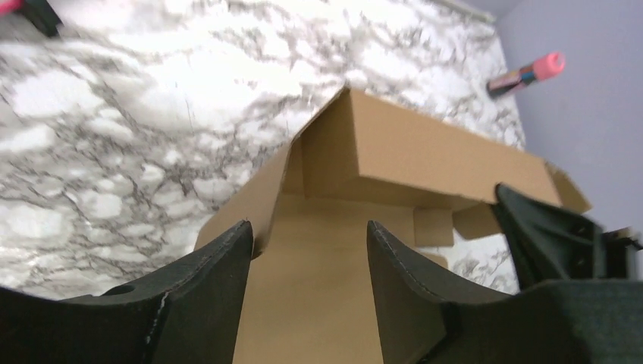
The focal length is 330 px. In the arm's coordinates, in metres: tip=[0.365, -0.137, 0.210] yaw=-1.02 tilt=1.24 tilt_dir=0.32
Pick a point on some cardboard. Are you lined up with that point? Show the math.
Cardboard: pixel (381, 164)
Going straight down, the gripper lands at: (198, 256)
Offset right in the picture ≈ 0.056 m
Offset up in the picture ≈ 0.045 m
Picture right, in the arm's axes = (cos(yaw), sin(yaw)) = (cos(-1.02), sin(-1.02)) = (0.523, -0.852)
Picture up, in the arm's axes = (-sin(yaw), cos(yaw)) = (0.852, 0.523)
Move = offset right · picture right + offset up · picture up = 0.056 · (0.523, -0.852) + 0.045 · (0.852, 0.523) = (0.068, -0.024) m
New position = tip + move = (0.365, -0.137) + (0.068, -0.024) = (0.433, -0.161) m
Length of the move = √(0.068² + (-0.024)²) = 0.072 m
Lined up (within 0.02 m)? 0.072 ≥ 0.02, so no
